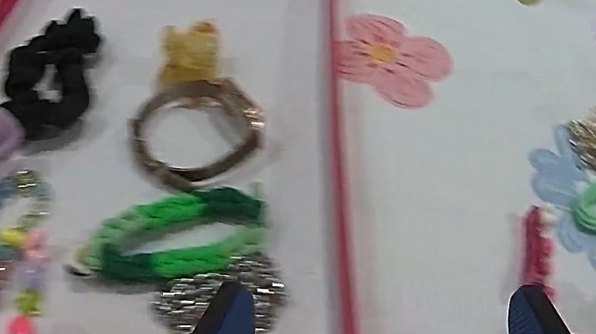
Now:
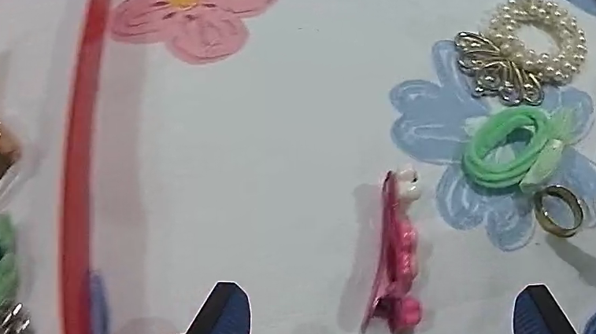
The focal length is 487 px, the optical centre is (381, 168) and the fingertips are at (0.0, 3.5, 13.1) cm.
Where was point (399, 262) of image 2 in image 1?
[542, 266]
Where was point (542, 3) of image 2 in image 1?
out of view
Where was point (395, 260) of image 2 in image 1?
[539, 264]
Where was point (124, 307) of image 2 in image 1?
[362, 271]
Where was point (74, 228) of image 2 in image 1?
[339, 204]
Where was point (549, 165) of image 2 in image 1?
out of view
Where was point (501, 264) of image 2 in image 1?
[595, 280]
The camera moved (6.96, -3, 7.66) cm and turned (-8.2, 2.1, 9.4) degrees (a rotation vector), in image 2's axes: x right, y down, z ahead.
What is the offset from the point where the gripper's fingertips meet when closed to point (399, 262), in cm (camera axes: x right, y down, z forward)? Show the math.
Same point in image 1: (542, 266)
Lens distortion: too large to triangulate
Depth ≈ 15.8 cm
Right of the camera = (x − centre x) × depth / focal length = (399 − 381) × 15.8 / 487 = 0.6 cm
Down from the camera = (y − centre y) × depth / focal length = (262 − 168) × 15.8 / 487 = 3.0 cm
Offset = (right, down, depth) − fingertips = (0.6, 3.0, 15.8) − (0.0, 3.5, 13.1) = (0.6, -0.5, 2.7) cm
If I closed now, would that point be between the fingertips? no
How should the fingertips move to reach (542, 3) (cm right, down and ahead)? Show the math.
Same point in image 1: out of view, so can't triangulate
Depth ≈ 25.9 cm
Right of the camera ≈ 9.3 cm
Down from the camera ≈ -9.5 cm
Offset = (right, down, depth) − fingertips = (9.3, -9.5, 25.9) − (0.0, 3.5, 13.1) = (9.3, -13.0, 12.8) cm
If I closed now, would that point be between the fingertips? no
